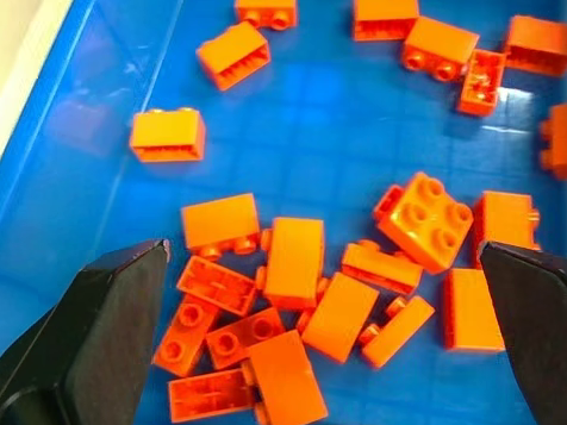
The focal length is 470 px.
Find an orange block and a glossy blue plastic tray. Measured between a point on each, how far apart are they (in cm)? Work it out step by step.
Orange block: at (231, 57), depth ~ 22.5 cm
Glossy blue plastic tray: at (331, 124), depth ~ 22.0 cm
Gap in the image plane ~ 5.8 cm
Depth gap = 22.5 - 22.0 = 0.5 cm
Straight-line distance = sqrt(gap in the image plane**2 + depth gap**2) = sqrt(5.8**2 + 0.5**2) = 5.8 cm
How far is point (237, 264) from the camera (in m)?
0.20
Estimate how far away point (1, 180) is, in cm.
15.8
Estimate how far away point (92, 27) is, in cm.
18.8
